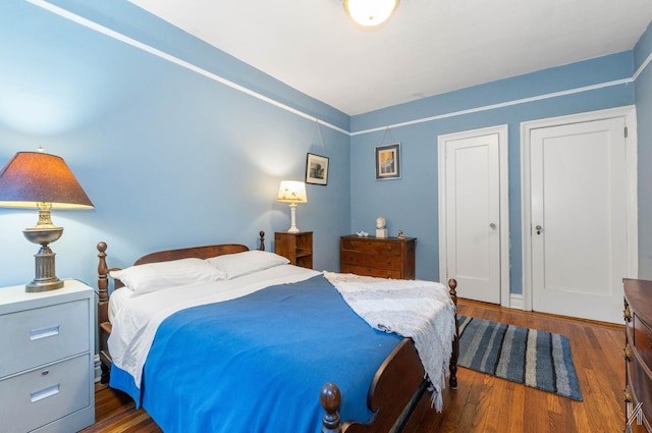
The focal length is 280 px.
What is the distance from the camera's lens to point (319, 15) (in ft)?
7.24

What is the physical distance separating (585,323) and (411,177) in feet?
8.03

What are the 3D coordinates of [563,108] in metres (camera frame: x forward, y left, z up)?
(3.02, -2.53, 1.15)

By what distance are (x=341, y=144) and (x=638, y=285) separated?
358 cm

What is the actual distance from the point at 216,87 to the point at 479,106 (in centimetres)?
303

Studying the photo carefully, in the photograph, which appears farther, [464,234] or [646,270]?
[464,234]

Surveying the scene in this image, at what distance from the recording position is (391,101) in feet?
13.0

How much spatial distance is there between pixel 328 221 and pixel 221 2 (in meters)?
2.71

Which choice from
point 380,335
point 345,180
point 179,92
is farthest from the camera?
point 345,180

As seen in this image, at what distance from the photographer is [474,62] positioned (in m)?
2.94

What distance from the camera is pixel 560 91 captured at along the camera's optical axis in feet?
9.95

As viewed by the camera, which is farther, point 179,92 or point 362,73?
point 362,73

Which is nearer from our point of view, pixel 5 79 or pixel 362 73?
pixel 5 79

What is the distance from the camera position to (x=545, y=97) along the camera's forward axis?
3113 mm

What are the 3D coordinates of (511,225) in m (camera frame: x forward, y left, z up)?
(3.30, -2.16, -0.11)

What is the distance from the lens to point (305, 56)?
2789 millimetres

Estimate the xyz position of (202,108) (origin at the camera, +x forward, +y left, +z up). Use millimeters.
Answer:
(2562, 1116, 973)

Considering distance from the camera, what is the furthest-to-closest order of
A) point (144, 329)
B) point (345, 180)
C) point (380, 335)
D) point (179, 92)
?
point (345, 180)
point (179, 92)
point (144, 329)
point (380, 335)

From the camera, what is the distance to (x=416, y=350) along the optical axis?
1.27 m

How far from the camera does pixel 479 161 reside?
351 centimetres

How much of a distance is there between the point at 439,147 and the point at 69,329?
3.94m

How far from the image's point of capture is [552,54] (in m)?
2.81

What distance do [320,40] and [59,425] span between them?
3127mm
